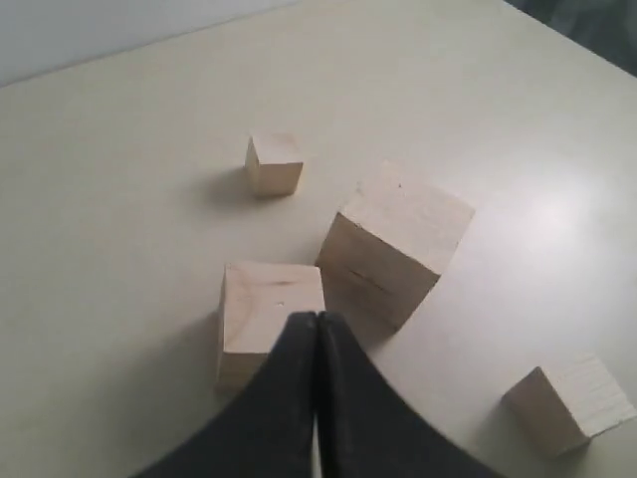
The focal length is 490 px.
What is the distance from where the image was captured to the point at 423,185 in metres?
0.370

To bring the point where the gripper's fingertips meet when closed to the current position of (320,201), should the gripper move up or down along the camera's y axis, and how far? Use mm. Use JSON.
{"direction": "up", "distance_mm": 46}

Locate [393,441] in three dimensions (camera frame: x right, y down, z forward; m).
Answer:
(0.010, 0.030, 0.067)

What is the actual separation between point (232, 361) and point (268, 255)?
120mm

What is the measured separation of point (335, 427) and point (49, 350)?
0.954 ft

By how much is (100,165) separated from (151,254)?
98 millimetres

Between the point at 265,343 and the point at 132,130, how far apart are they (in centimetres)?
25.7

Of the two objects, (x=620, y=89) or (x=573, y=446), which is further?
(x=620, y=89)

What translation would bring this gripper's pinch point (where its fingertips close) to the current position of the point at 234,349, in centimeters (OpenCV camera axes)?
(-4.7, 4.1, 15.3)

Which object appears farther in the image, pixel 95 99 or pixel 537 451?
pixel 95 99

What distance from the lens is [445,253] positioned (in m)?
0.331

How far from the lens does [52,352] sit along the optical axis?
0.998 ft

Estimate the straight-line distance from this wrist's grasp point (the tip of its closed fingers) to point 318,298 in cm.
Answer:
18.9

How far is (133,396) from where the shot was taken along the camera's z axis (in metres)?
0.299

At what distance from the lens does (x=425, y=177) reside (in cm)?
49.4

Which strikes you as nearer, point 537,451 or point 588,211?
point 537,451

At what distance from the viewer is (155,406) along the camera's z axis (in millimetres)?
298

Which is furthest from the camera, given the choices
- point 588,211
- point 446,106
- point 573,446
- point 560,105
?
point 560,105

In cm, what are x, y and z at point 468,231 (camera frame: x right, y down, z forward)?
(14.2, 1.4, 45.9)

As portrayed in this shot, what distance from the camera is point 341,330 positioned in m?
0.105

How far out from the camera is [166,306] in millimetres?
341

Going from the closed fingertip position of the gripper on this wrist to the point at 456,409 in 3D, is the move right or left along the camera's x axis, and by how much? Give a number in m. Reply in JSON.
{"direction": "right", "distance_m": 0.095}

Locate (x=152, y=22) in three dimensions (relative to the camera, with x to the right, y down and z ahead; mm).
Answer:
(-170, -202, 513)

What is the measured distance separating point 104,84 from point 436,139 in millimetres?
344

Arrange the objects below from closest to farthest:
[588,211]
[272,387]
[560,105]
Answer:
[272,387]
[588,211]
[560,105]

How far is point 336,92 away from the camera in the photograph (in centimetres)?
55.4

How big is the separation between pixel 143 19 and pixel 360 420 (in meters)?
0.520
